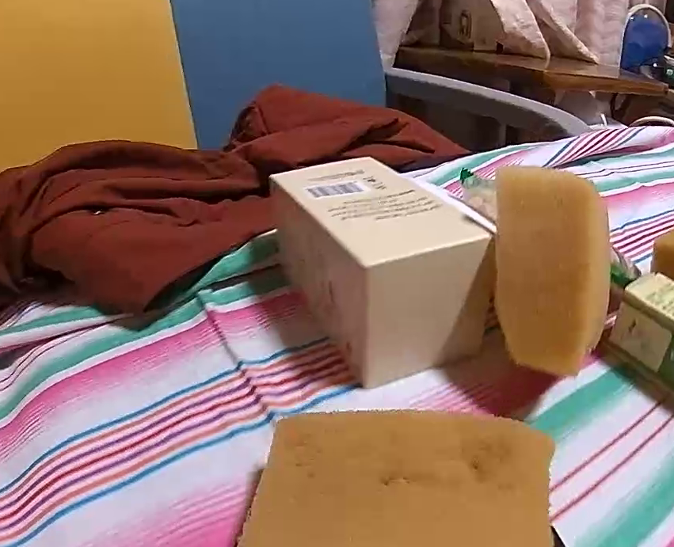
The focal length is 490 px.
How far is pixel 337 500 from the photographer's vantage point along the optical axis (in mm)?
90

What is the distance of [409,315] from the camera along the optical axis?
156 mm

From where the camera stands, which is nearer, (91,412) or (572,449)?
(572,449)

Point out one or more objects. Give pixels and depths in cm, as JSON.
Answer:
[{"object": "flat tan sponge", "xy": [401, 530], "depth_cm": 8.1}, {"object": "dark red garment", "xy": [132, 222], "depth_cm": 22.2}, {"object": "cream box", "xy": [377, 269], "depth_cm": 14.4}, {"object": "upright sponge", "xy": [548, 278], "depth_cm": 14.2}]

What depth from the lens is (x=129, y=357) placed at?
191mm

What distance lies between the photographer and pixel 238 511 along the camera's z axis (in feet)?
0.408

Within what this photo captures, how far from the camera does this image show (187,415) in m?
0.160

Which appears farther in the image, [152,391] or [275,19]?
[275,19]

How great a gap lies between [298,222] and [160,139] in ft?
2.132

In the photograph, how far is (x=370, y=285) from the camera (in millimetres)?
146

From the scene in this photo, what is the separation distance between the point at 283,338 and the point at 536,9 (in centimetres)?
121.2

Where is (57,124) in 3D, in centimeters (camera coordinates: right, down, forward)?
(-43.7, -26.2, 65.6)

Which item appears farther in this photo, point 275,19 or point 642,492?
point 275,19

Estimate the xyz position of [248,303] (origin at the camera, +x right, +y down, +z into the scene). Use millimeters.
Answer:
(-40, 13, 217)

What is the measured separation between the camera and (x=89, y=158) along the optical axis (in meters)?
0.242

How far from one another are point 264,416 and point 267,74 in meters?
0.762

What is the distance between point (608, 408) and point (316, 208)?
12.9cm

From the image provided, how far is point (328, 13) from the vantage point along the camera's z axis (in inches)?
32.30
